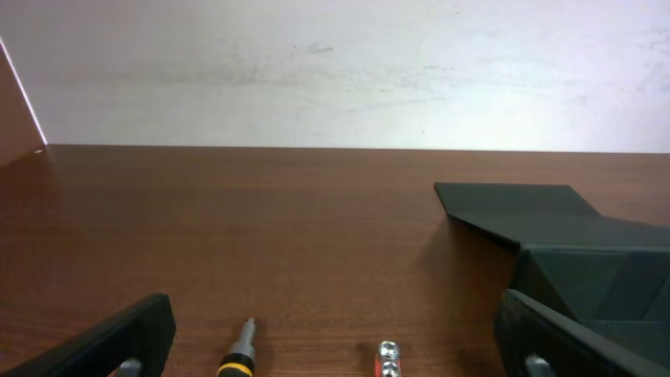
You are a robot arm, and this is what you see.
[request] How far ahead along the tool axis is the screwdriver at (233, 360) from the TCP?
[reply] 0.090 m
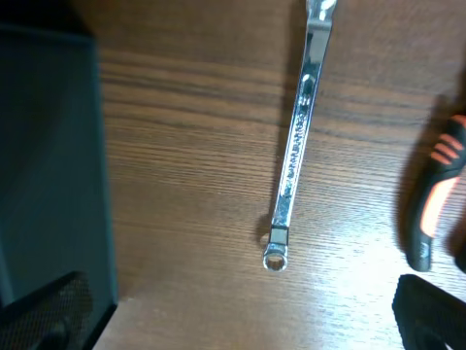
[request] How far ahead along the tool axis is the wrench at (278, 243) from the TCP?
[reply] 0.083 m
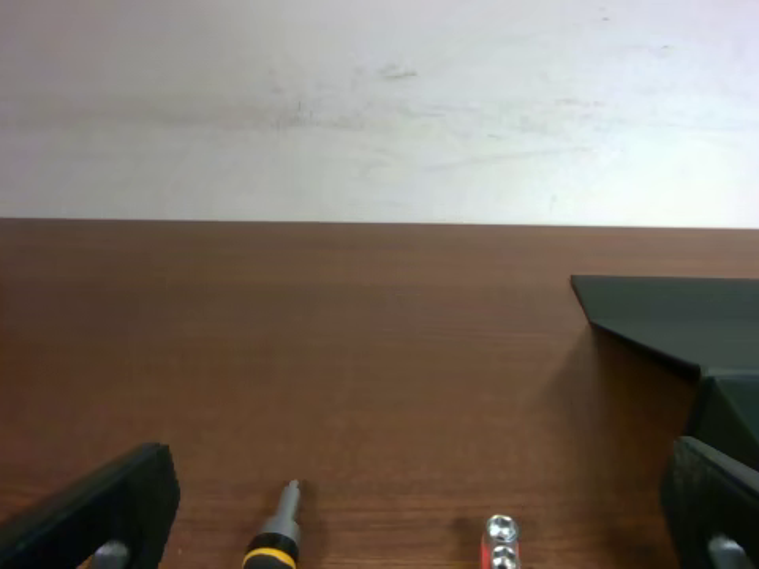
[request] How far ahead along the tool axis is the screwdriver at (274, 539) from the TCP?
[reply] 0.093 m
